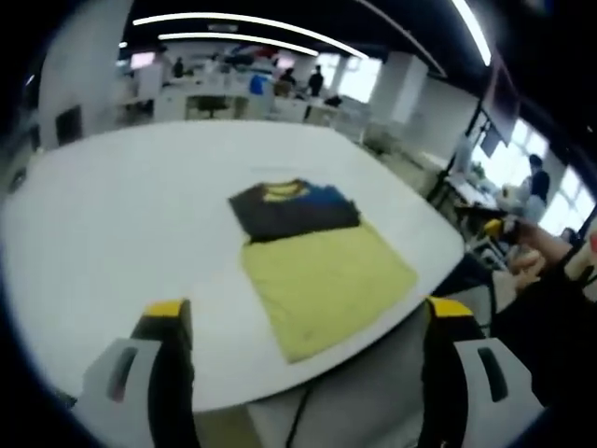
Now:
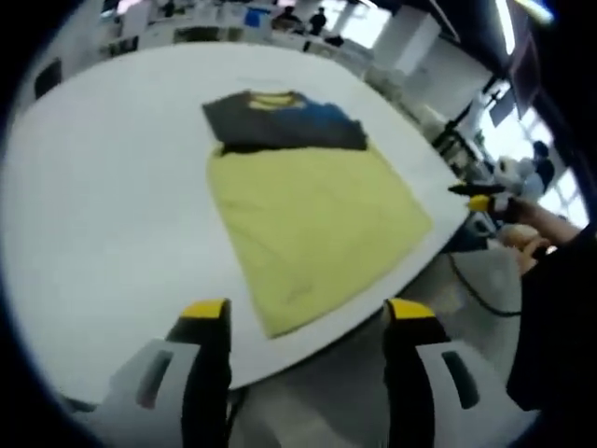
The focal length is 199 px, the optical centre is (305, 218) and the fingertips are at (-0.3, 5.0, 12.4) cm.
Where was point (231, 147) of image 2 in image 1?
[256, 239]
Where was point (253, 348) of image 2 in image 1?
[277, 370]
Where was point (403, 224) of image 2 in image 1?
[388, 283]
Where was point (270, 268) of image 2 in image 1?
[289, 321]
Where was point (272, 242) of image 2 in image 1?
[289, 305]
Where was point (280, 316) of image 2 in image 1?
[296, 350]
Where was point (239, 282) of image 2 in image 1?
[267, 329]
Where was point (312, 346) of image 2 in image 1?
[318, 369]
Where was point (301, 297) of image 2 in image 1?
[310, 338]
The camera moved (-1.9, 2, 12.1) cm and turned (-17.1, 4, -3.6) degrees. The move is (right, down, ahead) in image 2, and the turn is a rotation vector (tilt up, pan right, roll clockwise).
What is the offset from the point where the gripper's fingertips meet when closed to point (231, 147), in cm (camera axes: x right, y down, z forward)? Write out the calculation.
In image 1: (256, 239)
Lens distortion: too large to triangulate
Depth ~ 26.1 cm
Right of the camera ~ -10.7 cm
Down from the camera ~ -10.3 cm
From the fingertips = (right, down, depth) - fingertips = (-10.7, -10.3, 26.1) - (-0.3, 5.0, 12.4) = (-10.4, -15.3, 13.7) cm
Would the fingertips close on that exact spot? no
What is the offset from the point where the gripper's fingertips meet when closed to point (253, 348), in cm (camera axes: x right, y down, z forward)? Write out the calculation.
In image 1: (277, 370)
Lens distortion: too large to triangulate
Depth ~ 15.0 cm
Right of the camera ~ -4.9 cm
Down from the camera ~ 12.0 cm
From the fingertips = (right, down, depth) - fingertips = (-4.9, 12.0, 15.0) - (-0.3, 5.0, 12.4) = (-4.6, 7.0, 2.6) cm
Would the fingertips close on that exact spot? no
